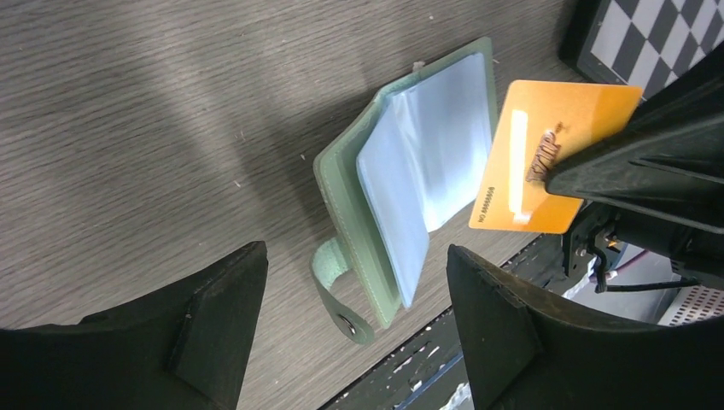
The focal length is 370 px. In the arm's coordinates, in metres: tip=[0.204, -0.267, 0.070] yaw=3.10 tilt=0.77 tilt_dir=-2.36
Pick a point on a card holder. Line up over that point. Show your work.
Card holder: at (355, 251)
Where the gripper would land: (335, 238)
Error right in the image: about 0.009 m
Error up in the image: about -0.008 m
Image right, in the arm's axes = (cos(yaw), sin(yaw)) = (cos(3.10), sin(3.10)) = (-0.999, 0.042)
Image up, in the arm's axes = (-sin(yaw), cos(yaw)) = (-0.042, -0.999)
Move = error right * image right + error up * image up = 0.009 * (-0.999, 0.042) + (-0.008) * (-0.042, -0.999) = (-0.009, 0.008) m
Goal = tip + move = (0.204, -0.267) + (-0.009, 0.008) = (0.195, -0.259) m
Distance to move = sqrt((-0.009)^2 + 0.008^2) = 0.012 m
Lined up before moving (within 0.02 m)? 0.012 < 0.02, so yes
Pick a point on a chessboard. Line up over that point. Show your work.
Chessboard: at (637, 42)
Where the gripper would land: (335, 238)
Error right in the image: about 0.285 m
Error up in the image: about 0.093 m
Image right, in the arm's axes = (cos(yaw), sin(yaw)) = (cos(3.10), sin(3.10)) = (-0.999, 0.042)
Image up, in the arm's axes = (-sin(yaw), cos(yaw)) = (-0.042, -0.999)
Move = error right * image right + error up * image up = 0.285 * (-0.999, 0.042) + 0.093 * (-0.042, -0.999) = (-0.289, -0.081) m
Goal = tip + move = (0.204, -0.267) + (-0.289, -0.081) = (-0.085, -0.348) m
Distance to move = sqrt((-0.289)^2 + (-0.081)^2) = 0.300 m
Lined up before moving (within 0.02 m)? 0.300 >= 0.02, so no
